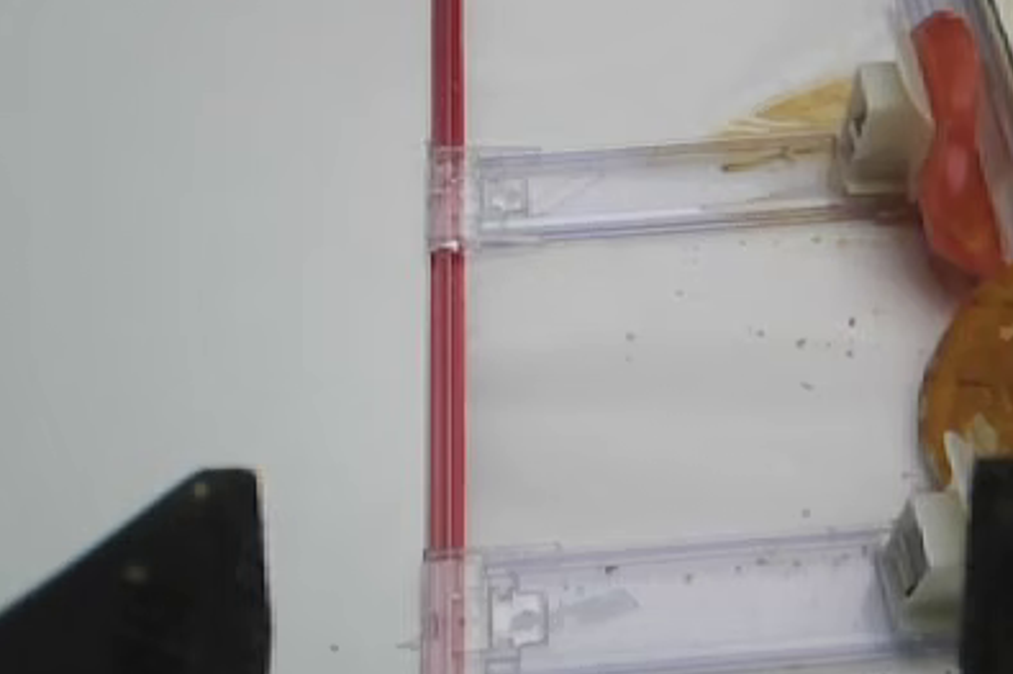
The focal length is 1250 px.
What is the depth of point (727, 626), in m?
0.328
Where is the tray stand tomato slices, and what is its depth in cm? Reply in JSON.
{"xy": [952, 167], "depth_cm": 35.6}
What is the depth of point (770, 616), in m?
0.330
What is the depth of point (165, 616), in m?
0.096
